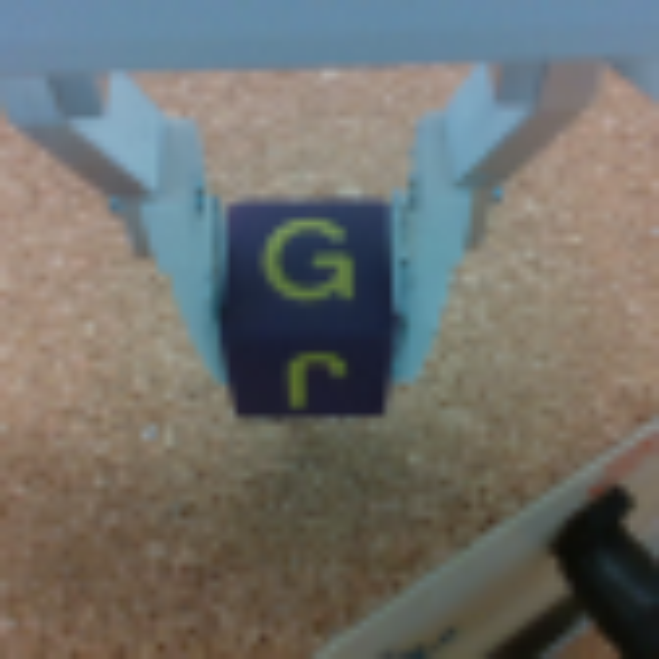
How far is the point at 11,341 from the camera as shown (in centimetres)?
26.2

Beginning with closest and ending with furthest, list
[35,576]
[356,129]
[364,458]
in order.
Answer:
[35,576] < [364,458] < [356,129]

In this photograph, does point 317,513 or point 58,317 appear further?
point 58,317

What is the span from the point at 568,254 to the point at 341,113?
10.7 cm

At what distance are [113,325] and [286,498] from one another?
83mm

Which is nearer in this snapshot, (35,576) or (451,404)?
(35,576)

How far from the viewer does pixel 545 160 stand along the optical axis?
1.028ft

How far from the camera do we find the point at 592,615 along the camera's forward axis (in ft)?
0.968

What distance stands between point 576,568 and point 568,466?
0.245ft

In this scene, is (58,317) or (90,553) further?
(58,317)

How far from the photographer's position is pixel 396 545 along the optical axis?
0.224 metres

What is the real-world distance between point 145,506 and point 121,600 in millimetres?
26

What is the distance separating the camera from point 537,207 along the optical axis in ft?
0.981

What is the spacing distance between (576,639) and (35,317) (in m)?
0.362

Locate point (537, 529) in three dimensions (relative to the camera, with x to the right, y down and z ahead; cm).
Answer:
(6.3, 6.3, 26.1)

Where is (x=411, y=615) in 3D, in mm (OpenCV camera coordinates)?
(22, 83, 241)

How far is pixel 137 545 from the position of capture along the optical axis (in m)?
0.223

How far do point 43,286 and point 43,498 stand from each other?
0.077 m

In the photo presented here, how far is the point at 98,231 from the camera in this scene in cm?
28.9

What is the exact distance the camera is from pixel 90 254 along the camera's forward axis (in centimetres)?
28.3

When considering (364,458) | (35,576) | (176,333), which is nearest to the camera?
(35,576)

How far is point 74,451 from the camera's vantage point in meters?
0.239

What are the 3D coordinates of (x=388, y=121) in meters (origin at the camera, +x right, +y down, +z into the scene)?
(0.020, -0.083, 0.326)
